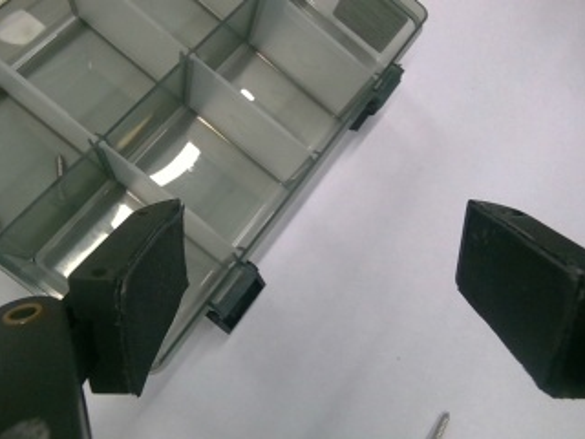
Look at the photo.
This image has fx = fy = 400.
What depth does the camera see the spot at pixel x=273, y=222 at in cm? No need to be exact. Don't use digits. fifteen centimetres
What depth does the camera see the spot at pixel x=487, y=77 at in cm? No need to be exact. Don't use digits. twenty-five centimetres
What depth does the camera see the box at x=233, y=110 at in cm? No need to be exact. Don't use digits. seventeen centimetres
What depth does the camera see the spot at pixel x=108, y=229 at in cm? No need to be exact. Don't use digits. seventeen centimetres
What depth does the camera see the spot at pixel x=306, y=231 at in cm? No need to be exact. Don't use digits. twenty centimetres
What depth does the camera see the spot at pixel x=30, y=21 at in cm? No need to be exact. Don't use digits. seventeen centimetres
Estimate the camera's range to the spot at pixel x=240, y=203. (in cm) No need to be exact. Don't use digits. nineteen centimetres
